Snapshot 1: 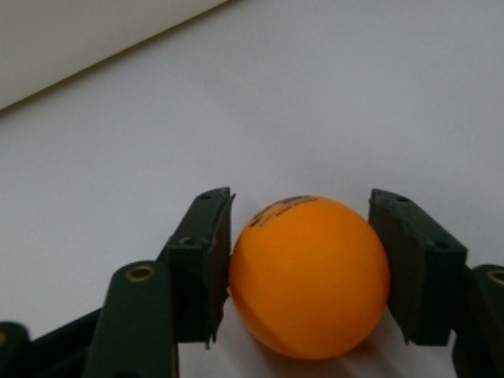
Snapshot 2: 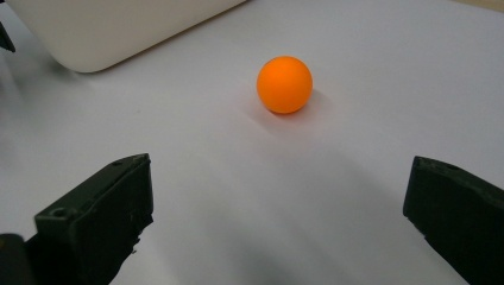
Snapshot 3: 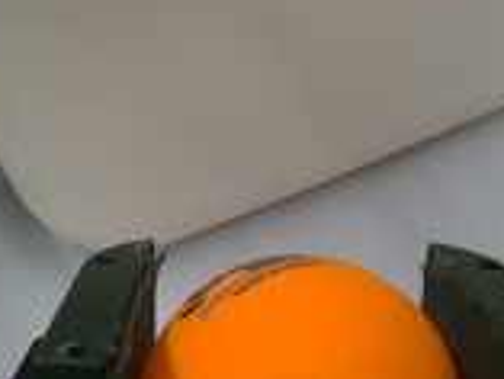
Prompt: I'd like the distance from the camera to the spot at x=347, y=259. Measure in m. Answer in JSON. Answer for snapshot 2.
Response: {"answer_m": 0.131}

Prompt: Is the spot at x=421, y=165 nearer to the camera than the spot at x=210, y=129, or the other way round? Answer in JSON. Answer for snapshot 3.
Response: {"answer": "spot at x=210, y=129"}

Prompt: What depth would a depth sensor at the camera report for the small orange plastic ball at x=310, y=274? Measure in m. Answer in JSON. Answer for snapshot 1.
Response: {"answer_m": 0.069}

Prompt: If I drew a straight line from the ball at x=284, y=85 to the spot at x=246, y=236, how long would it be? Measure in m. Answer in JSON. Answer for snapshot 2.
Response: {"answer_m": 0.099}

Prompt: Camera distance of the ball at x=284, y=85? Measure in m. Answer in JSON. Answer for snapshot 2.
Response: {"answer_m": 0.173}

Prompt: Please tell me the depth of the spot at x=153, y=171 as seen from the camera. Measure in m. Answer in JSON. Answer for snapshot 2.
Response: {"answer_m": 0.176}

